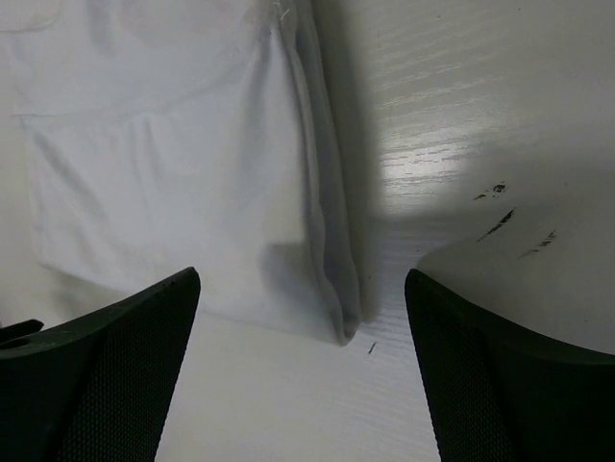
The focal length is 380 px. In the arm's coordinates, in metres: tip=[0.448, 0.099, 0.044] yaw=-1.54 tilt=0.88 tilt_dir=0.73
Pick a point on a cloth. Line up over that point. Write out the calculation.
Cloth: pixel (174, 115)
Where the gripper would land: (319, 268)
Gap right in the picture ≈ -0.114 m
Gap up in the picture ≈ 0.066 m
Picture right, in the arm's axes = (cos(yaw), sin(yaw)) = (cos(-1.54), sin(-1.54)) = (0.031, -1.000)
Picture up, in the arm's axes = (-sin(yaw), cos(yaw)) = (1.000, 0.031)
Move = gap right × picture right + gap up × picture up = -0.114 × (0.031, -1.000) + 0.066 × (1.000, 0.031) = (0.062, 0.116) m
Goal = tip + move = (0.448, 0.099) + (0.062, 0.116) = (0.510, 0.215) m
Length of the move = √(0.062² + 0.116²) = 0.132 m
Already lined up (within 0.02 m)? 0.132 ≥ 0.02, so no
